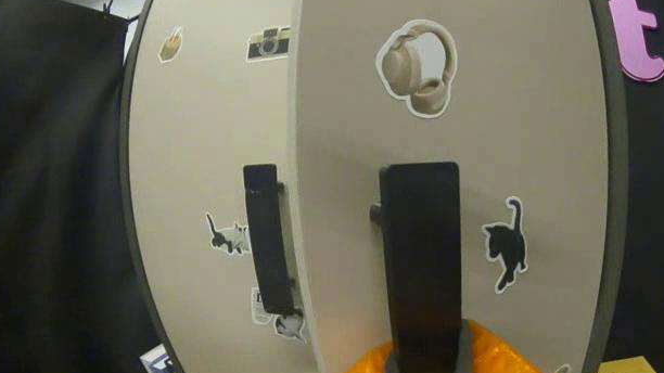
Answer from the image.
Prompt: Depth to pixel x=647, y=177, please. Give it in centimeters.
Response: 54.4

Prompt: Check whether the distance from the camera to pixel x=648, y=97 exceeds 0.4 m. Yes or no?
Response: Yes

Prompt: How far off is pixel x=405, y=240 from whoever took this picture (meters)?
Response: 0.118

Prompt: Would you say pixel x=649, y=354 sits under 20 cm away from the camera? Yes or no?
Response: No

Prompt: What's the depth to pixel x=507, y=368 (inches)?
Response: 3.8

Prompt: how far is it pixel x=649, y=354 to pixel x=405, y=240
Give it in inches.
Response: 39.3

